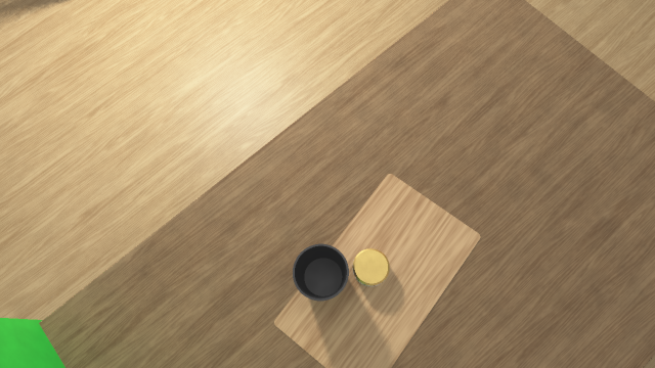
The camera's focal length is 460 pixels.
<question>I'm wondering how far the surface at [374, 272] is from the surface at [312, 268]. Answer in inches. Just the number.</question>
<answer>5.8</answer>
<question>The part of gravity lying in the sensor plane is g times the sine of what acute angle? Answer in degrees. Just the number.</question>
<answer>19</answer>
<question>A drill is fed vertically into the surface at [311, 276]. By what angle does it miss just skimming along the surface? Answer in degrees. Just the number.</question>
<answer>90</answer>
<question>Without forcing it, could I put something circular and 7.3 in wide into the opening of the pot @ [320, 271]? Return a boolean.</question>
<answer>false</answer>
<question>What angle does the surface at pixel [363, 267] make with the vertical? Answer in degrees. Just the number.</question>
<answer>90</answer>
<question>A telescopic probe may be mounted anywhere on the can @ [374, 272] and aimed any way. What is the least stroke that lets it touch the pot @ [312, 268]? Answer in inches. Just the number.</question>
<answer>0.7</answer>
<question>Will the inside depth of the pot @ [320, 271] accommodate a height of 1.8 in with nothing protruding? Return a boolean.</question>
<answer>true</answer>
